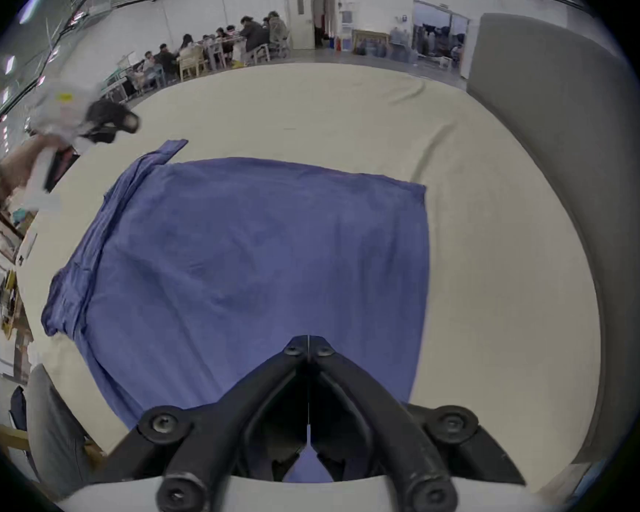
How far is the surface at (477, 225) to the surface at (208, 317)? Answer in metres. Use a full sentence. The surface at (208, 317) lies at a distance from the surface at (477, 225) of about 0.346 meters.
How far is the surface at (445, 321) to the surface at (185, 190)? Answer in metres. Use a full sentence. The surface at (185, 190) lies at a distance from the surface at (445, 321) of about 0.377 meters.
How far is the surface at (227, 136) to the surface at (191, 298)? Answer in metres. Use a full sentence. The surface at (191, 298) lies at a distance from the surface at (227, 136) of about 0.333 meters.
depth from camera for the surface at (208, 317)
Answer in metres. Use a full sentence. Seen from the camera, the surface at (208, 317) lies at a depth of 0.182 meters.
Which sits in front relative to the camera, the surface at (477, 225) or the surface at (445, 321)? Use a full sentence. Comparing the surface at (477, 225) with the surface at (445, 321), the nearer to the camera is the surface at (445, 321).
